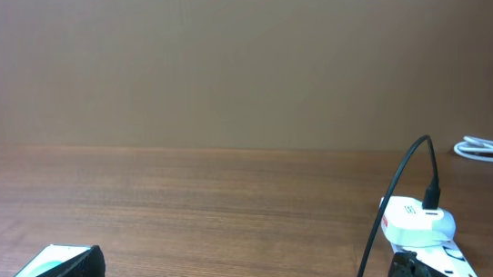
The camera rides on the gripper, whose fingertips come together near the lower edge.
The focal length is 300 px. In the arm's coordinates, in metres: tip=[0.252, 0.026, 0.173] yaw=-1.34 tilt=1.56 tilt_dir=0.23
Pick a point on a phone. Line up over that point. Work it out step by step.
Phone: at (55, 253)
Spot straight below the gripper: below the image
Gap right in the image ≈ -0.247 m
Gap up in the image ≈ 0.204 m
Image right, in the arm's axes = (cos(yaw), sin(yaw)) = (cos(-1.34), sin(-1.34)) = (0.229, -0.973)
Image up, in the arm's axes = (-sin(yaw), cos(yaw)) = (0.973, 0.229)
Move = gap right * image right + gap up * image up = -0.247 * (0.229, -0.973) + 0.204 * (0.973, 0.229) = (0.142, 0.287) m
Target = tip + move = (0.252, 0.026) + (0.142, 0.287) = (0.394, 0.313) m
Length of the move = sqrt(0.142^2 + 0.287^2) = 0.320 m
Lined up before moving (within 0.02 m)? 0.320 >= 0.02, so no
